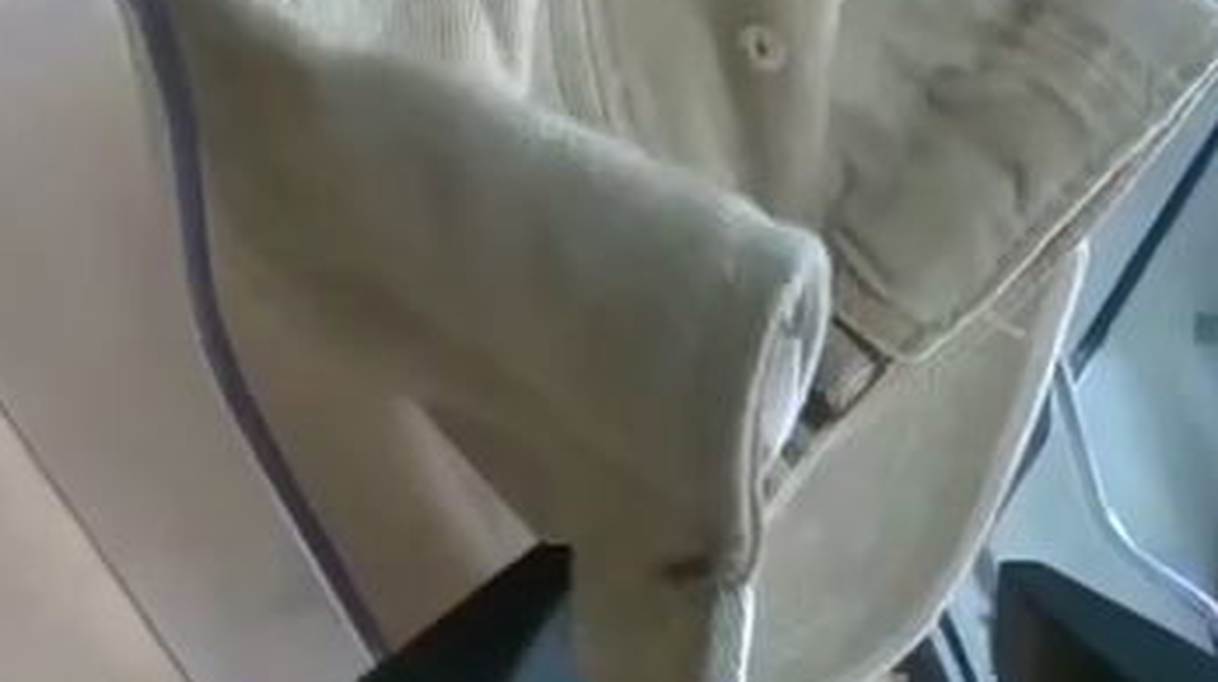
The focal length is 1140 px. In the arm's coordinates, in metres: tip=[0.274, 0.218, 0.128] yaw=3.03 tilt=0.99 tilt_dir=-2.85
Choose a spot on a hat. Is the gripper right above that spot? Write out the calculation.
Hat: pixel (652, 306)
Going straight down, the gripper lands at: (715, 603)
Gap right in the picture ≈ -0.022 m
Gap up in the picture ≈ 0.029 m
Picture right, in the arm's axes = (cos(yaw), sin(yaw)) = (cos(3.03), sin(3.03)) = (-0.994, 0.111)
Picture up, in the arm's axes = (-sin(yaw), cos(yaw)) = (-0.111, -0.994)
Move = gap right * picture right + gap up * picture up = -0.022 * (-0.994, 0.111) + 0.029 * (-0.111, -0.994) = (0.019, -0.031) m
Goal = tip + move = (0.274, 0.218) + (0.019, -0.031) = (0.293, 0.187) m
Length of the move = sqrt(0.019^2 + (-0.031)^2) = 0.036 m
Lined up (within 0.02 m)? 0.036 >= 0.02, so no
